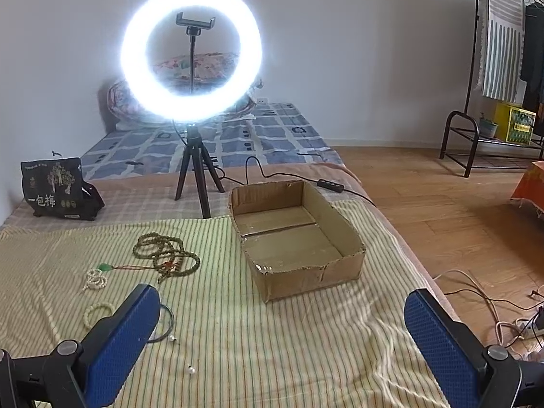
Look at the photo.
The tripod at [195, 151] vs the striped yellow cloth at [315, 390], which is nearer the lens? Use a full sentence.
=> Looking at the tripod at [195, 151] and the striped yellow cloth at [315, 390], the camera sits closer to the striped yellow cloth.
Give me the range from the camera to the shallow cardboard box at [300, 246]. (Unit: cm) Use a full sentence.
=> From the viewpoint of this photo, the shallow cardboard box at [300, 246] is 52.1 cm away.
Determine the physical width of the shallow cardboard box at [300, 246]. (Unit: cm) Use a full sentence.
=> The shallow cardboard box at [300, 246] has a width of 18.9 cm.
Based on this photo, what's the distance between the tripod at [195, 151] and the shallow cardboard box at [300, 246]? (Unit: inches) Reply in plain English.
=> Straight-line distance, the tripod at [195, 151] to the shallow cardboard box at [300, 246]: 11.4 in.
